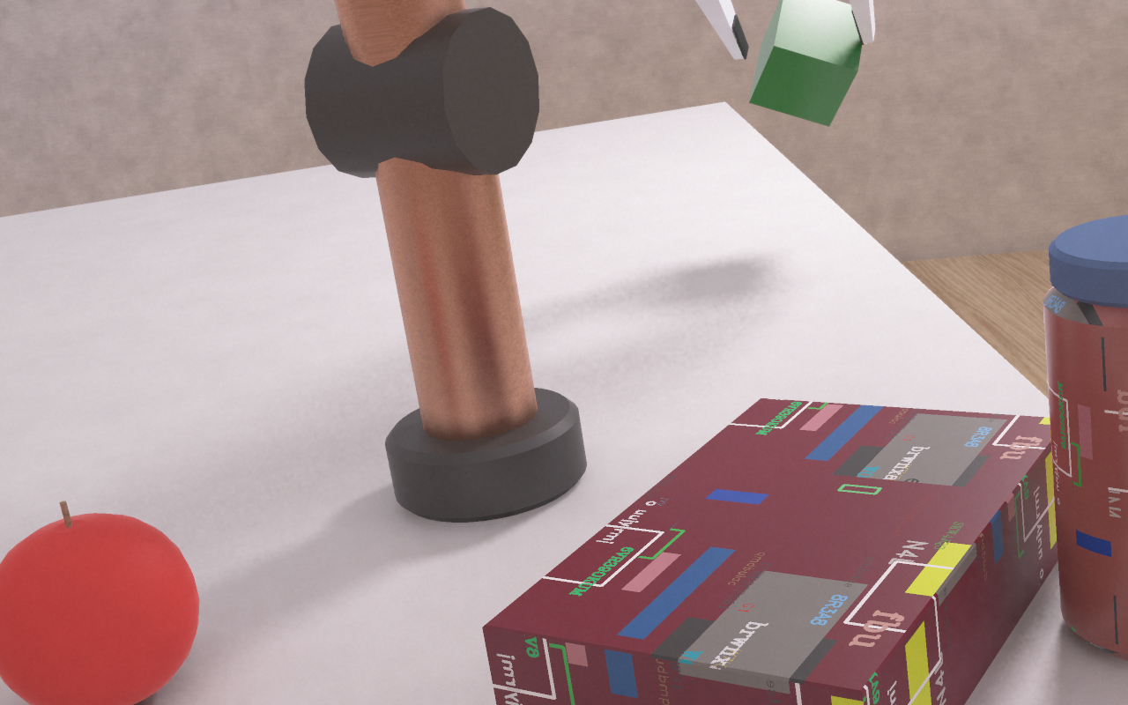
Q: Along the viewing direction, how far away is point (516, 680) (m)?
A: 0.518
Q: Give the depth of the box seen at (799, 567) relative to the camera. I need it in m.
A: 0.523
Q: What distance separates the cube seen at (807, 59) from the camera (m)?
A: 1.017
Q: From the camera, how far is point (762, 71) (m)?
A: 1.035
